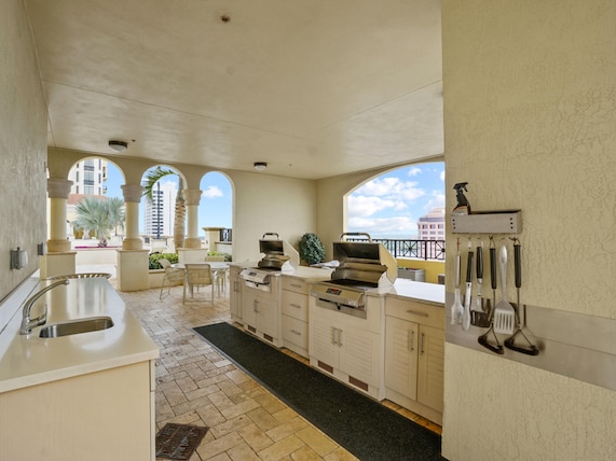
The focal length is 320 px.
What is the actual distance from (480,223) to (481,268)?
0.78 ft

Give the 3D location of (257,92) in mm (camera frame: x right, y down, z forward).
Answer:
(-555, -1515, 3533)

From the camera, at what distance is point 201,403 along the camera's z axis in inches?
100

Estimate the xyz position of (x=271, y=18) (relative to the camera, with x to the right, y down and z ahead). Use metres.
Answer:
(-0.26, -1.52, 2.32)

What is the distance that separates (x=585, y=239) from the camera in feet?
4.64

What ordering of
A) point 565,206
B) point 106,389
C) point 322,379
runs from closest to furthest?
point 106,389
point 565,206
point 322,379

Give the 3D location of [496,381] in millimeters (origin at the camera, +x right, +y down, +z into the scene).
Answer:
(974, 782, 1689)

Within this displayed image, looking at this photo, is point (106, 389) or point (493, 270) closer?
point (106, 389)

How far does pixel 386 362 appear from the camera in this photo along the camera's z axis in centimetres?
256

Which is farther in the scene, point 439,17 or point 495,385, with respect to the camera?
point 439,17

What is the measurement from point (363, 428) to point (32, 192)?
127 inches

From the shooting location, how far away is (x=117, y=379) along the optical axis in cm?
121

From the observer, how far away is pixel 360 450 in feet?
6.65

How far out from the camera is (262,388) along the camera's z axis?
280cm

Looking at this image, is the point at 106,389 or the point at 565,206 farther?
the point at 565,206

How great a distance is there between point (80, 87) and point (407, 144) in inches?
188

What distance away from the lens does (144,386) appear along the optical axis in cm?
126

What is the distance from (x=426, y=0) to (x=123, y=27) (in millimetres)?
2167

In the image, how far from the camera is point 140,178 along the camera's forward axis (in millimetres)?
6983

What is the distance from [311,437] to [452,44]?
2.59m

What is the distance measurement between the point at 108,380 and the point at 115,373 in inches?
1.3

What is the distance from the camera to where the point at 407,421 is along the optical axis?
2346 mm

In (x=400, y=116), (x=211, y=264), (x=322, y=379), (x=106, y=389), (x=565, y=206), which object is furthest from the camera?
(x=211, y=264)
